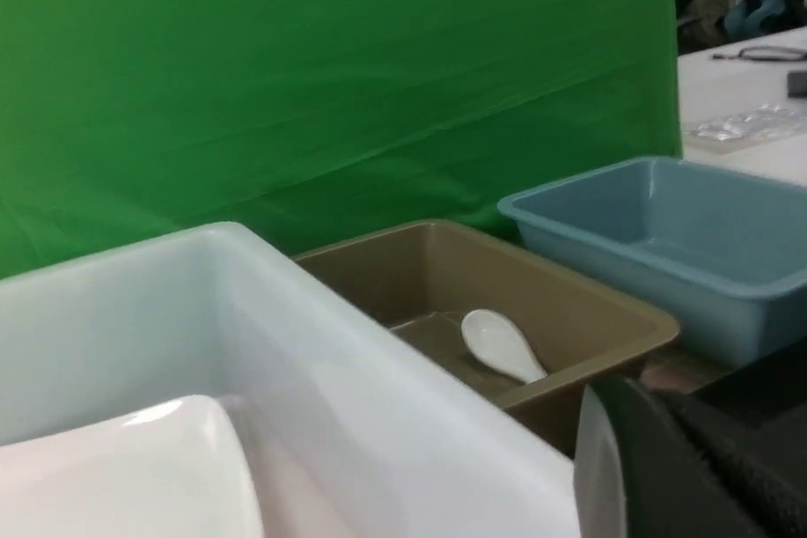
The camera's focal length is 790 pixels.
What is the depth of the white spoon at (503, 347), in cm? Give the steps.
Actual size: about 3.8 cm
Edge pixels: (487, 364), (519, 332)
Size in the image = sqrt((519 - 487)^2 + (364 - 332)^2) = 45 px
Depth = focal length * actual size / size in the image = 790 * 3.8 / 45 = 66.7 cm
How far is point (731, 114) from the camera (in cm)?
136.0
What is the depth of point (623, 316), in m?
0.564
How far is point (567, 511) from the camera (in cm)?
30.5
